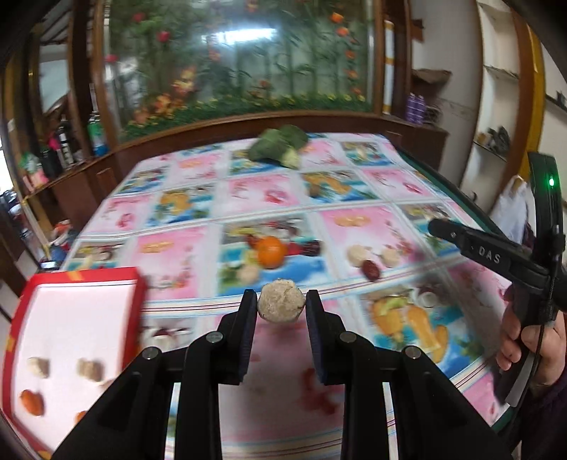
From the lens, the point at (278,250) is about 8.9 inches away.
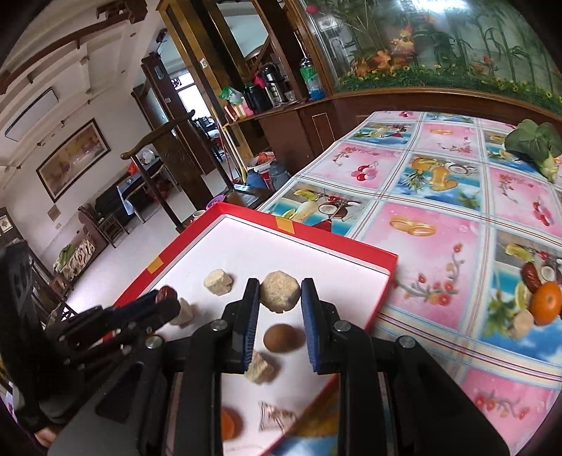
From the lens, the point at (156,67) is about 88.2 inches away.
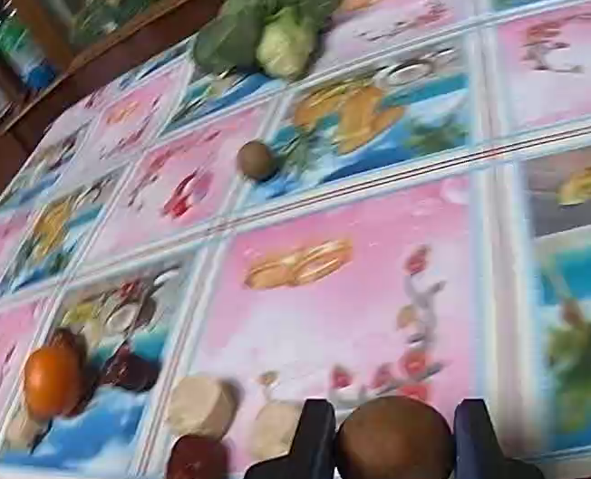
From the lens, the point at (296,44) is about 14.8 inches away.
